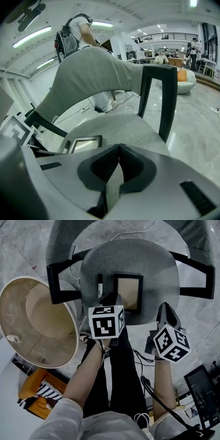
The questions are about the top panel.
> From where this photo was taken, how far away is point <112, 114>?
13.2 inches
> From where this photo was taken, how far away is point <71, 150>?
8.6 inches
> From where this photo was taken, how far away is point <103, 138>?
8.8 inches
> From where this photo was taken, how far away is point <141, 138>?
7.1 inches
